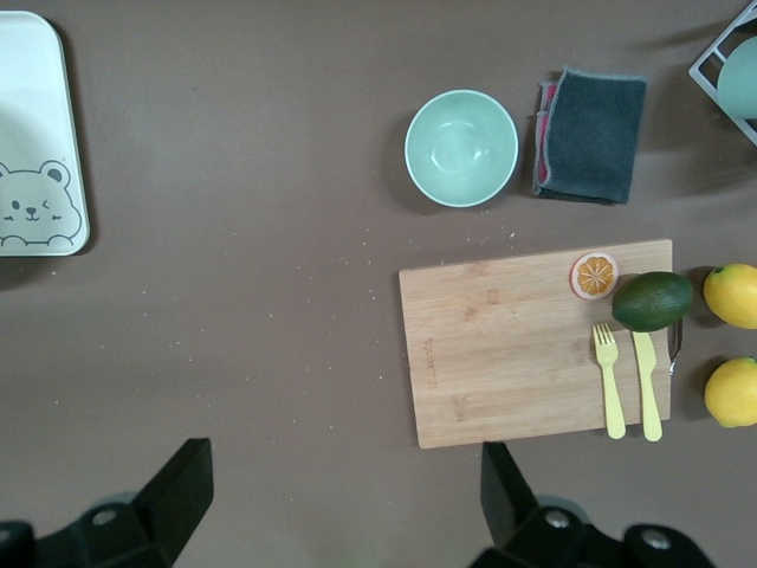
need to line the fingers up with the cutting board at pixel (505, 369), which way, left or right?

Right.

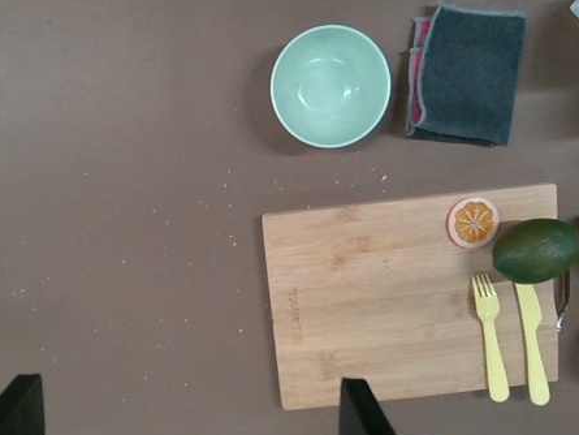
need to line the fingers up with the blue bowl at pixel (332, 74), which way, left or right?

Right.

